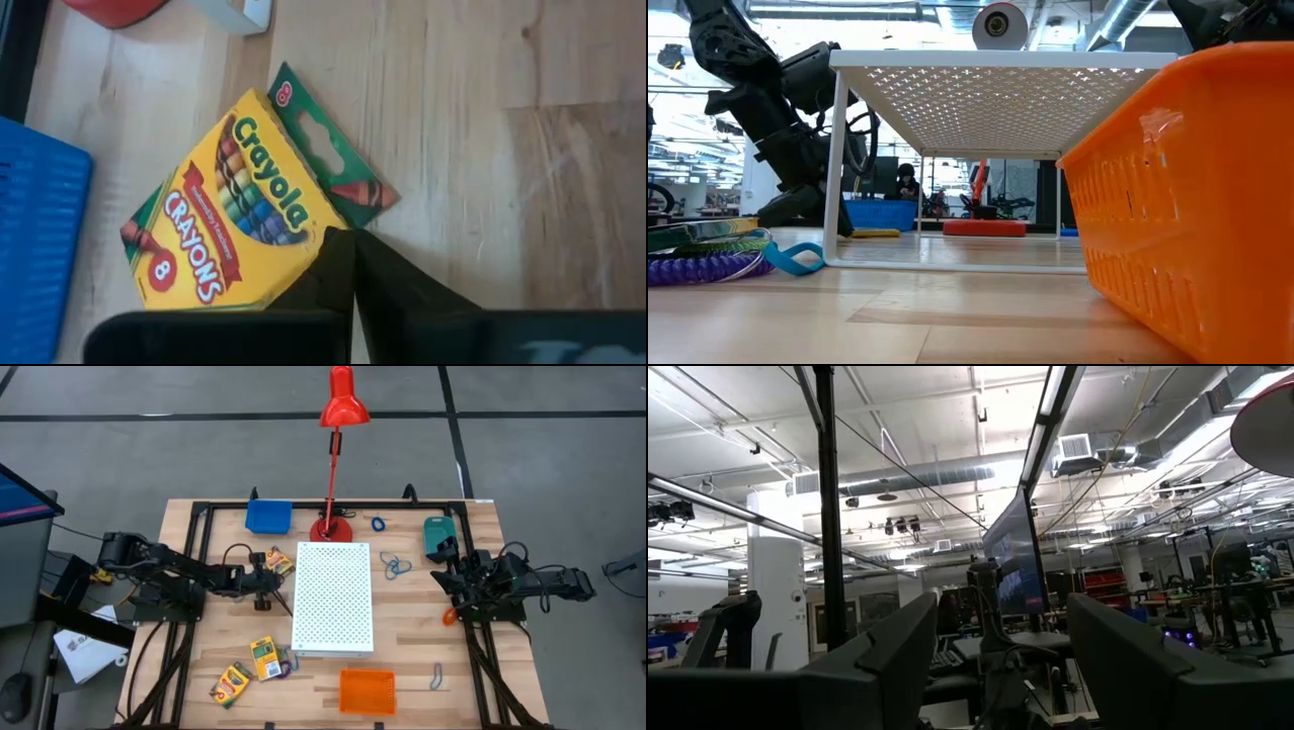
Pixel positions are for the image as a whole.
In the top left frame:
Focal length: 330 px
| depth to the spot at pixel column 186, row 188 | 0.144 m. |
| distance the spot at pixel column 602, row 307 to the crayon box near column 227, row 211 | 0.122 m. |
| depth of the crayon box near column 227, row 211 | 0.132 m. |
| depth to the spot at pixel column 110, row 144 | 0.186 m. |
| farther from viewpoint the spot at pixel column 412, row 299 vs the spot at pixel column 83, row 73 | The spot at pixel column 83, row 73. |
| the spot at pixel column 602, row 307 distance from lens | 0.081 m. |
